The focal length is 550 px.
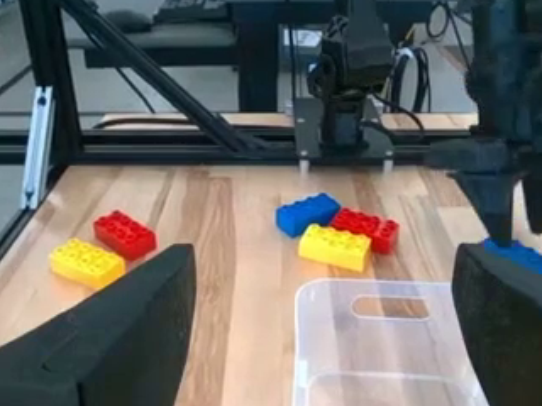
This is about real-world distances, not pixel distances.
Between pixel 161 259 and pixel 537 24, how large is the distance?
409 millimetres

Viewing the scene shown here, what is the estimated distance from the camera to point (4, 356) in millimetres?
64

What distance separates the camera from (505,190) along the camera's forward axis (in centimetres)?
45.1

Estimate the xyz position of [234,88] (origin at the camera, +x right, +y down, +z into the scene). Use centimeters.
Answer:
(-7.7, -24.5, 116.2)

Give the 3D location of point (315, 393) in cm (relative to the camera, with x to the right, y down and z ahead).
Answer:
(3.3, 13.7, 40.5)

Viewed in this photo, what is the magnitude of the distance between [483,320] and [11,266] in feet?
1.73

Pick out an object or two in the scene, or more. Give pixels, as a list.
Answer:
- blue block (519, 257)

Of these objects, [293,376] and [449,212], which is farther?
[449,212]

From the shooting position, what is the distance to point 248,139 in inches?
28.28

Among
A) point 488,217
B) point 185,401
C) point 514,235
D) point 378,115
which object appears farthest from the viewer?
point 378,115

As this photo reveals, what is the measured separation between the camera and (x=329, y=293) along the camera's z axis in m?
0.49

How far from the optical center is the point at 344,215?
575 mm

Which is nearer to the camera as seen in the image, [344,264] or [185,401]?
[185,401]

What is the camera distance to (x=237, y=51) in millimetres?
1076

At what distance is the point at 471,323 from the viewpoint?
98 mm

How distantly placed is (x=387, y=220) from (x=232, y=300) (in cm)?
18.2

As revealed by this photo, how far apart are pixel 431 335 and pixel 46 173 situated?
0.50 metres

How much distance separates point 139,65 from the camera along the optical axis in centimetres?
67.3
